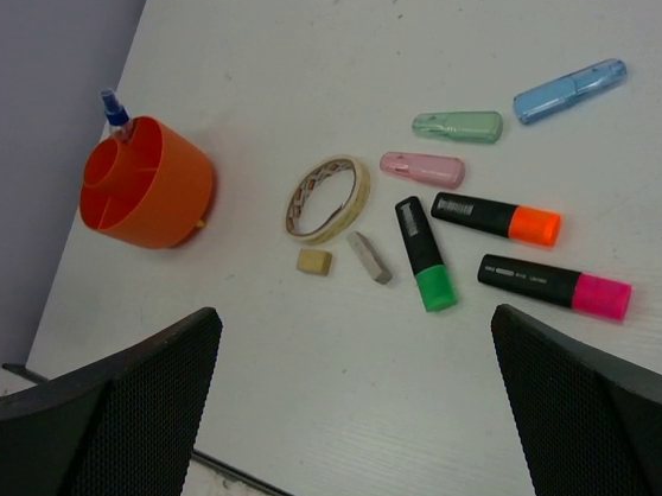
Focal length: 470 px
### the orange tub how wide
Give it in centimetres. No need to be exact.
14

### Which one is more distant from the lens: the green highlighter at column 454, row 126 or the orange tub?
orange tub

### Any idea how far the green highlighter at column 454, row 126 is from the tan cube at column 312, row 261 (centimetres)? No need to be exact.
18

